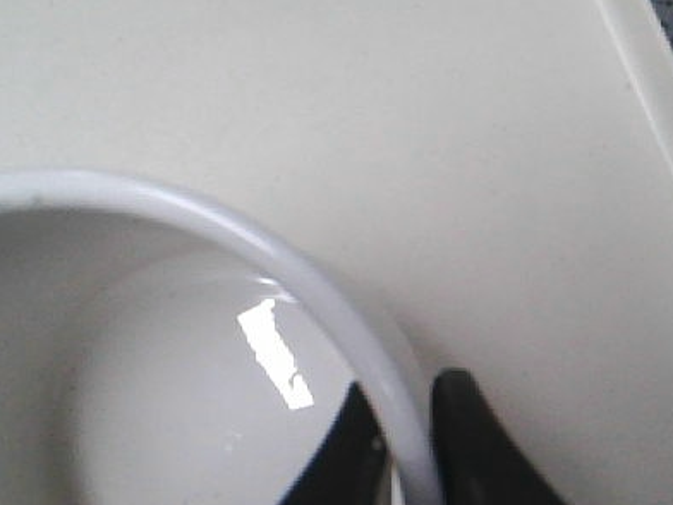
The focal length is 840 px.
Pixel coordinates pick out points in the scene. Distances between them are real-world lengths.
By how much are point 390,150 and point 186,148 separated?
56mm

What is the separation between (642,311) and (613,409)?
2.8cm

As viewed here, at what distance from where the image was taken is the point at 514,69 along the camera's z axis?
0.239m

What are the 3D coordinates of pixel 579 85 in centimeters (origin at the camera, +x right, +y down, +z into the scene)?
(7.0, -4.8, 23.9)

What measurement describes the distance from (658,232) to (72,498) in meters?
0.163

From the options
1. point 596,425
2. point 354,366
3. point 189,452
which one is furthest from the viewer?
point 596,425

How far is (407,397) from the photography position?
0.342 feet

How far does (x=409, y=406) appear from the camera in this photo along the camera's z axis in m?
0.102

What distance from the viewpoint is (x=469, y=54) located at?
239 mm

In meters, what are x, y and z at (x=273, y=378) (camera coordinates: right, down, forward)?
(-0.013, 0.026, 0.178)

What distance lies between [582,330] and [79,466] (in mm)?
132

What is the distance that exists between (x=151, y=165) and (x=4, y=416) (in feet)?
0.289

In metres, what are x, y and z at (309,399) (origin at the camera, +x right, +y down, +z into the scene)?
(-0.005, 0.030, 0.177)

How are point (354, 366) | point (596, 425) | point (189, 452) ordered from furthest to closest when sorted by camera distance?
1. point (596, 425)
2. point (189, 452)
3. point (354, 366)

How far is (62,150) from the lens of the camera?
233 millimetres

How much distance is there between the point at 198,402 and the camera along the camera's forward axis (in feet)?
0.581

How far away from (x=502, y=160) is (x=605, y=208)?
0.106 ft

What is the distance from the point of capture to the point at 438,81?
9.37 inches

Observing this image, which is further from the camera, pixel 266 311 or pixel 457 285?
pixel 457 285

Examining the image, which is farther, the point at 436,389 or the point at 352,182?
the point at 352,182

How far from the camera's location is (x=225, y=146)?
0.234 metres

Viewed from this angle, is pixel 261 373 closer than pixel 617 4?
Yes

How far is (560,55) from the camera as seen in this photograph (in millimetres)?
240
